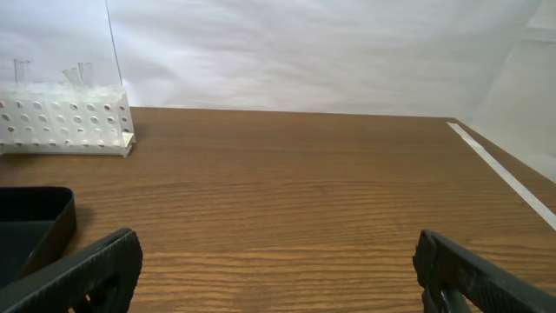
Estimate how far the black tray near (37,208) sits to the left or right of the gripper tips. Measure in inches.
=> left: 10.3 inches
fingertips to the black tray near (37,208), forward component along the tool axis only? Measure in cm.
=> 16.5 centimetres
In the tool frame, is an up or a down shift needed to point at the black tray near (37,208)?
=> down
